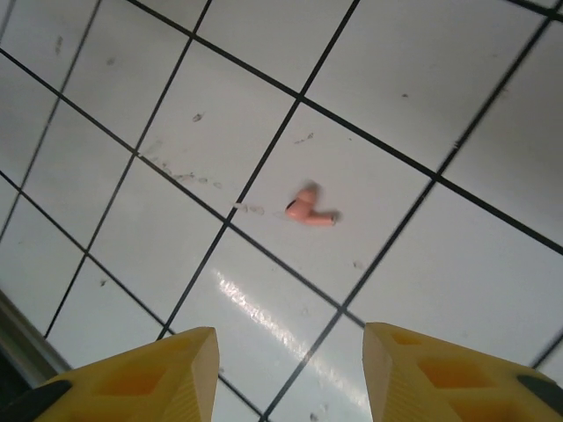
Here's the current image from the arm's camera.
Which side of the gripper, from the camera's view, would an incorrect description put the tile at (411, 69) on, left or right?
Left
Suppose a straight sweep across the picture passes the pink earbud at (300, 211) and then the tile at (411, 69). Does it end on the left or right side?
Right
